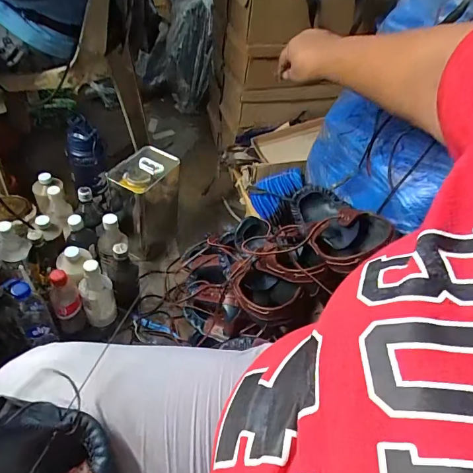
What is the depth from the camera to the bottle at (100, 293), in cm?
82.6
